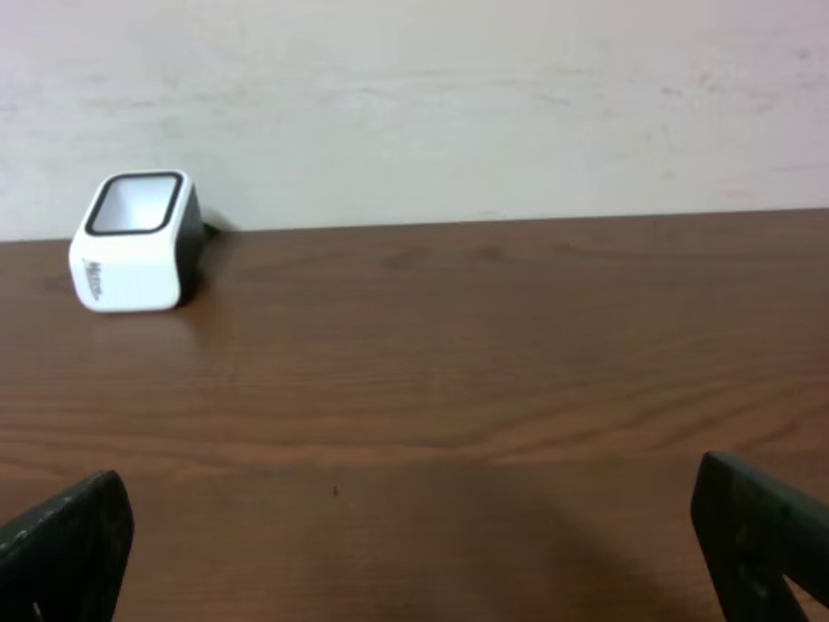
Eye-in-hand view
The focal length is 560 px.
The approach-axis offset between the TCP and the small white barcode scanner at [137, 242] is 35.3 centimetres.
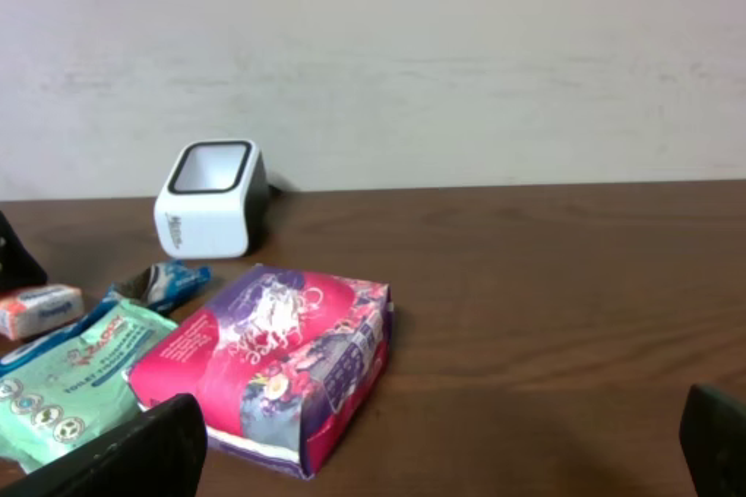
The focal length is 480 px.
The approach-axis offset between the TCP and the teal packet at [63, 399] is 14.3 centimetres.
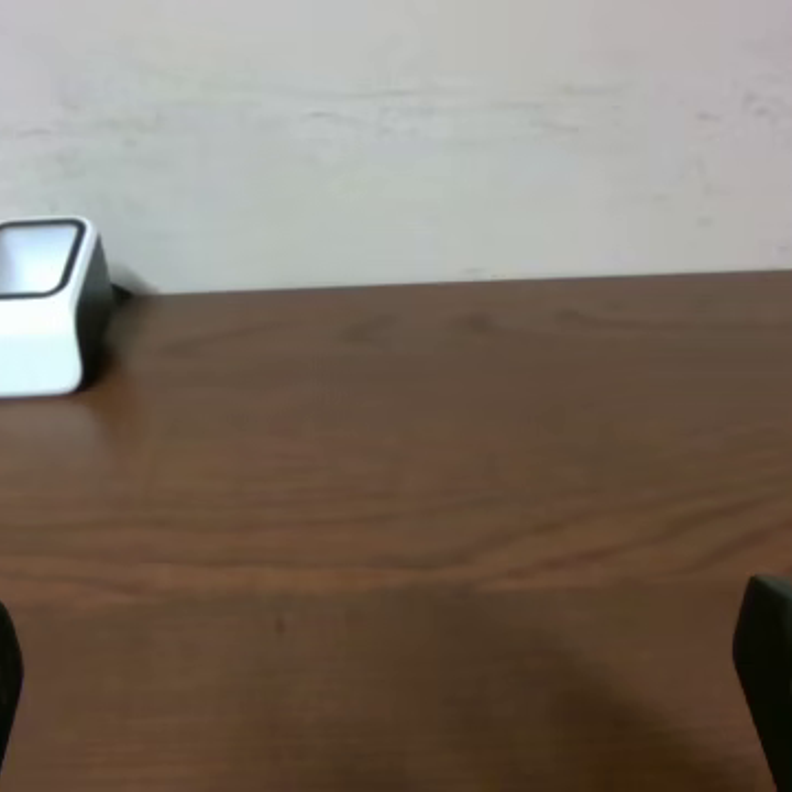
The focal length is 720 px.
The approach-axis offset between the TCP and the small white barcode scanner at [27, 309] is 35.3 centimetres.
